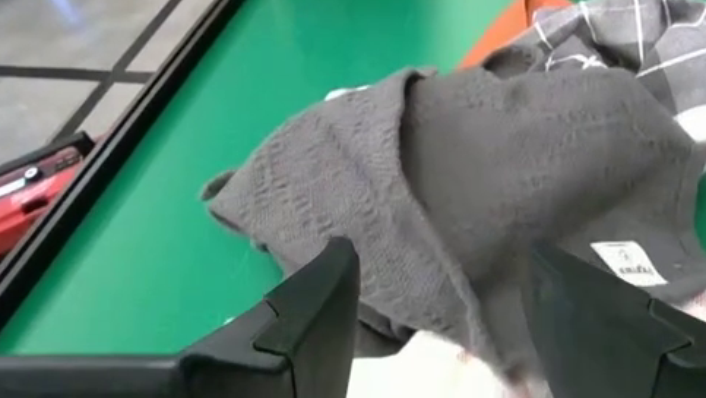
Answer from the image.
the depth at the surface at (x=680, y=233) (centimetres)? Approximately 23.6 centimetres.
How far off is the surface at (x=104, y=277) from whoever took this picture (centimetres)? Looks like 36.2 centimetres.
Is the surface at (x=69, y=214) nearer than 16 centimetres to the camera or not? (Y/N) N
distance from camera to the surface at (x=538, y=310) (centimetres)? Roughly 9.2 centimetres from the viewpoint.
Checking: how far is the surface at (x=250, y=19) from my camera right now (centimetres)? Its depth is about 53.1 centimetres.
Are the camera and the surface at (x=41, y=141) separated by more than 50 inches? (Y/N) Y
